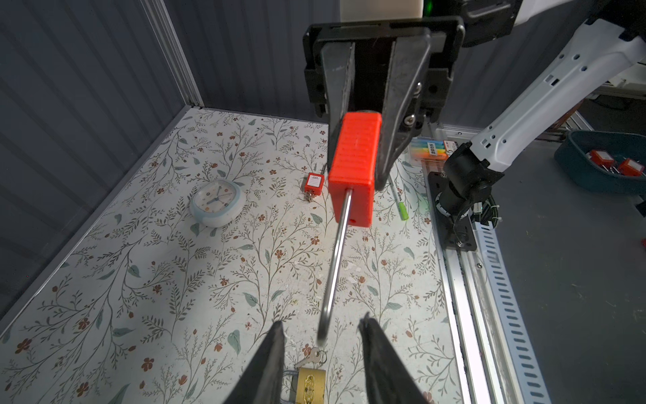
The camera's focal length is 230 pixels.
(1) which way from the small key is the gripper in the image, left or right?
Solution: right
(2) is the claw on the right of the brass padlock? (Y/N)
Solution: Y
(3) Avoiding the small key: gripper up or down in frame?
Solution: up
